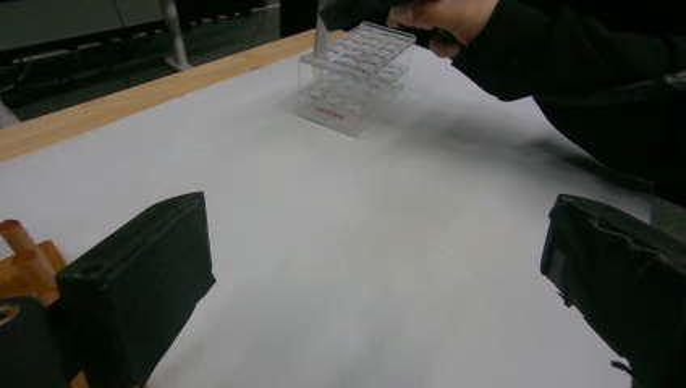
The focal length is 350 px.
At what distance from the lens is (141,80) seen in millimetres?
1659

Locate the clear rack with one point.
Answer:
[356,73]

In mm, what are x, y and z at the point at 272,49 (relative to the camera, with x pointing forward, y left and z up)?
(611, 123, 254)

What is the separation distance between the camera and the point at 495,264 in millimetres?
287

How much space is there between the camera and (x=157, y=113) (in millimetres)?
399

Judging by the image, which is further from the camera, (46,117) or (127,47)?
(127,47)

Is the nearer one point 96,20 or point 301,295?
point 301,295

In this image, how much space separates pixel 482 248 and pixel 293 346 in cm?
17.6

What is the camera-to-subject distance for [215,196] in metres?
0.315

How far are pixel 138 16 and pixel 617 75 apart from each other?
182.1cm

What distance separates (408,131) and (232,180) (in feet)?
0.705

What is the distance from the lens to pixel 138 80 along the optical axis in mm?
1656

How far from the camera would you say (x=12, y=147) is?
365 mm

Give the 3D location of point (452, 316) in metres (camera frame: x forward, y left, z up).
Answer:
(0.249, -0.078, -0.086)

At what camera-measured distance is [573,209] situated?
79mm

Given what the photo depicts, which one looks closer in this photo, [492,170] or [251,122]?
[492,170]

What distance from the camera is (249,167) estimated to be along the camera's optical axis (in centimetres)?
34.9

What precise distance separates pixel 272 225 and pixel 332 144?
0.132 m
